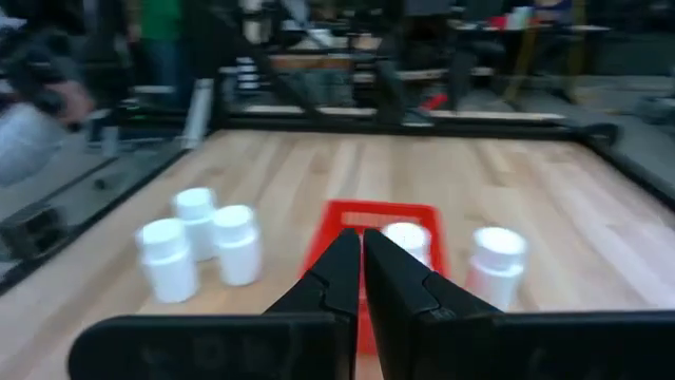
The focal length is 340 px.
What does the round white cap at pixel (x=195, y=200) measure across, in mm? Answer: roughly 38 millimeters
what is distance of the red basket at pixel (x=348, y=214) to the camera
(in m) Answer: roughly 0.367 meters
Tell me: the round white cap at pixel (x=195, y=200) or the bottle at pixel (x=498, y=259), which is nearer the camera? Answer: the bottle
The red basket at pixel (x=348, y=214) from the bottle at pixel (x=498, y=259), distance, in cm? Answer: roughly 15.3 centimeters
